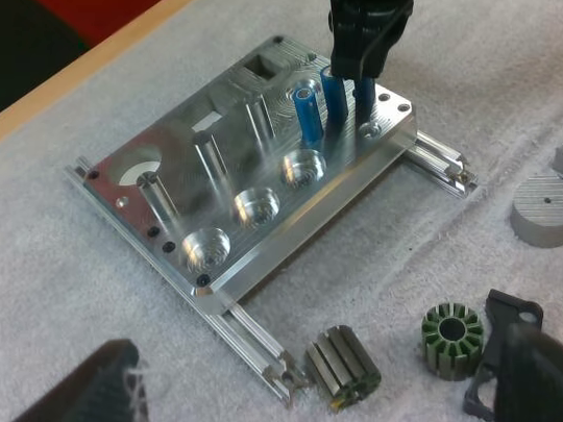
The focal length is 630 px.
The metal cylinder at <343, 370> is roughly 3.7 centimetres across.
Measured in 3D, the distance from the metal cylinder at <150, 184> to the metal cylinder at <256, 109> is 10.7 centimetres.
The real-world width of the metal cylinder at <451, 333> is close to 3.8 centimetres.
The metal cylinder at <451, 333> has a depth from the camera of 42.9 centimetres.
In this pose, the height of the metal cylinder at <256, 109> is 9.7 centimetres.
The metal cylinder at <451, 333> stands 3.9 centimetres high.
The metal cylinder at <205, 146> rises 9.9 centimetres from the table.
